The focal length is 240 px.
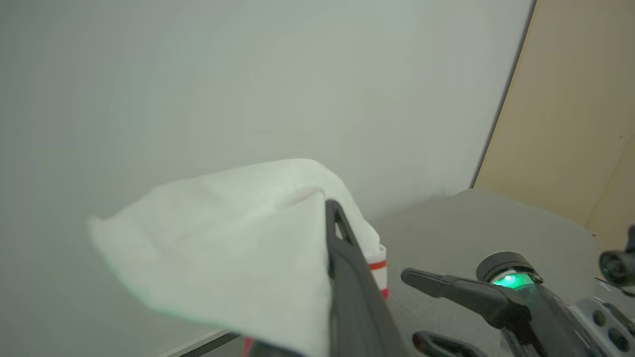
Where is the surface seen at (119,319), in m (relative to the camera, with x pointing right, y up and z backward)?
(-0.406, -0.269, -0.473)

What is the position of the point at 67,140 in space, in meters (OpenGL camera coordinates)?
(-0.373, 0.073, -0.342)

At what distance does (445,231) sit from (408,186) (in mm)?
331

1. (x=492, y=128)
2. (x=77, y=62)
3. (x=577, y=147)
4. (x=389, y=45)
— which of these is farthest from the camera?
(x=492, y=128)

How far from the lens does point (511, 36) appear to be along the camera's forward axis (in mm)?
1198

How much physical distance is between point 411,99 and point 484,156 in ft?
3.106

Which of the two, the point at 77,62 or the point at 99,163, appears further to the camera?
the point at 99,163

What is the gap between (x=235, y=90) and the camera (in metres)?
0.472

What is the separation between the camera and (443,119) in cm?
102.4

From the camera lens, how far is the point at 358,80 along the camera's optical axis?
0.660 meters

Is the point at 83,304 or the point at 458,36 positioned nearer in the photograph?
the point at 83,304

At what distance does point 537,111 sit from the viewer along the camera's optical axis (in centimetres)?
122.9

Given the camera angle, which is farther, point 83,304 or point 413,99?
point 413,99

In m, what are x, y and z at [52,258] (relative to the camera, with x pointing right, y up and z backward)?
(-0.437, -0.115, -0.372)

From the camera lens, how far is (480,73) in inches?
43.46

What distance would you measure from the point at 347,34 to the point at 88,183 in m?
0.618

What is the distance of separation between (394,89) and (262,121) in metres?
0.468

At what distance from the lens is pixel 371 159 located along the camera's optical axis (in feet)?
2.677

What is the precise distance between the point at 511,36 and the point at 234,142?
1554 mm

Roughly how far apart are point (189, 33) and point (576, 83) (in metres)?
1.647

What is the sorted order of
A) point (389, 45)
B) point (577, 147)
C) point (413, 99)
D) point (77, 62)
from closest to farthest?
1. point (77, 62)
2. point (389, 45)
3. point (413, 99)
4. point (577, 147)

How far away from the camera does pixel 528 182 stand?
4.322ft

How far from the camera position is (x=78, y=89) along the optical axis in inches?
13.04
